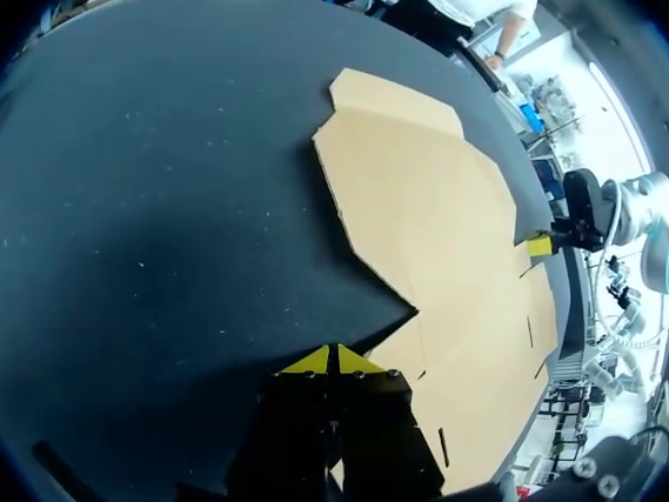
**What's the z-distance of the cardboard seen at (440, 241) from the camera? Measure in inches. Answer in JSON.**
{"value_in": 6.3}

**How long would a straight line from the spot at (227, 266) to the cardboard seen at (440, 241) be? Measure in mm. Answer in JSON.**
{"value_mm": 134}

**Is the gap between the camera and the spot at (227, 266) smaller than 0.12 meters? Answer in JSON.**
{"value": true}

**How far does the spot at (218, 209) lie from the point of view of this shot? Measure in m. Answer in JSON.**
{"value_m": 0.099}

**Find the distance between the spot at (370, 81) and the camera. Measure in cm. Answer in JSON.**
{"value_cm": 16.9}

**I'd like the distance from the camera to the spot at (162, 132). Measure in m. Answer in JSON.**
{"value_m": 0.093}

